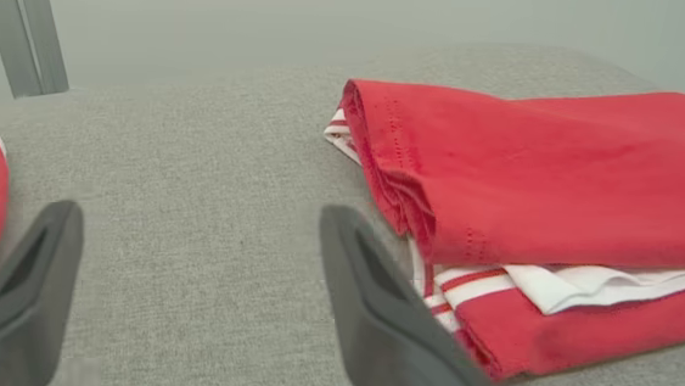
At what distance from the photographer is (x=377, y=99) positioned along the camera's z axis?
0.322m

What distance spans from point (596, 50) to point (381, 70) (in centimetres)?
52.3

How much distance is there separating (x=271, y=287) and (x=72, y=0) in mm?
558

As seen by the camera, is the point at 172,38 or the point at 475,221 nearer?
the point at 475,221

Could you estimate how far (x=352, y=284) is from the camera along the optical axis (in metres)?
0.093

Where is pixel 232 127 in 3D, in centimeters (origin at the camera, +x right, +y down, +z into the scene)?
(-6.7, -4.1, 37.1)

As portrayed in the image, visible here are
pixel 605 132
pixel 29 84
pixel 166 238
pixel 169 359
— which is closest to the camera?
pixel 169 359

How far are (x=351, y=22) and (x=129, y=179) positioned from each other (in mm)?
516

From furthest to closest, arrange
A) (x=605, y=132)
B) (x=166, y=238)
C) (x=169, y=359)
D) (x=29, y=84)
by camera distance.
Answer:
(x=29, y=84) > (x=605, y=132) > (x=166, y=238) > (x=169, y=359)

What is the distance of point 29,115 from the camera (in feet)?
1.277

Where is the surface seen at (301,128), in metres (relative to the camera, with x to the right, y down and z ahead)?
(-0.025, -0.039, 0.371)

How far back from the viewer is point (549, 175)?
0.305 metres

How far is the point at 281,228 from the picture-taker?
0.289 meters

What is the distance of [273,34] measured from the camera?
0.750m

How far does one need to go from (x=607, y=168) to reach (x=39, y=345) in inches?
11.14

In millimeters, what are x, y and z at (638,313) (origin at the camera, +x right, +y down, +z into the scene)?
(103, 43, 250)

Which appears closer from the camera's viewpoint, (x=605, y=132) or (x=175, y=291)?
(x=175, y=291)

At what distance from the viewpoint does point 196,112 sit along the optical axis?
15.24 inches

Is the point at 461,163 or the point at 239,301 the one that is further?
the point at 461,163

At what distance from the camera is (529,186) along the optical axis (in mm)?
294

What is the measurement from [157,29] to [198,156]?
432 millimetres

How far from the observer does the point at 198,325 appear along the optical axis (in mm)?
237

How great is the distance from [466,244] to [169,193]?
0.147 metres
